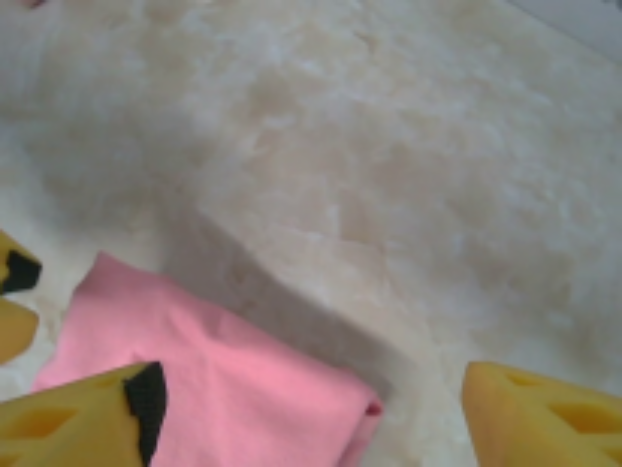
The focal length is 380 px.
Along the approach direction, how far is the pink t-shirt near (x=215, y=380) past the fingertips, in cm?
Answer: 7.9 centimeters
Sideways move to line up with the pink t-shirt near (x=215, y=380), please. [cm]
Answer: left: 5.1 centimeters
